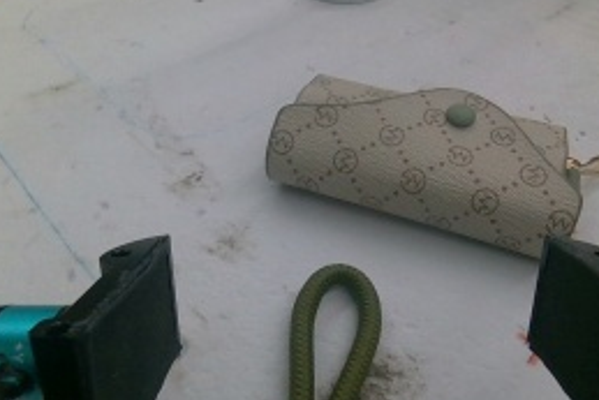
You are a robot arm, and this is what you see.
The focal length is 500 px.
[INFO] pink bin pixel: not found
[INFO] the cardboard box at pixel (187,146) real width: not found
